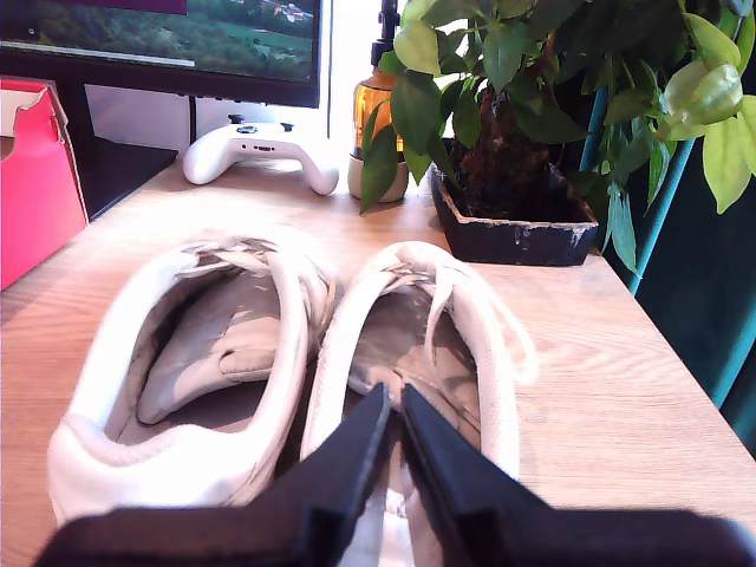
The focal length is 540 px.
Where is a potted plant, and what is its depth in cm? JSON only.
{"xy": [484, 64], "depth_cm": 37.7}
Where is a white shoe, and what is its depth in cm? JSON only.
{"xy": [214, 318], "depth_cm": 26.5}
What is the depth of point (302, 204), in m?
0.540
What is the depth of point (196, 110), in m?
0.568
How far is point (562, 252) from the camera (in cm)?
45.0
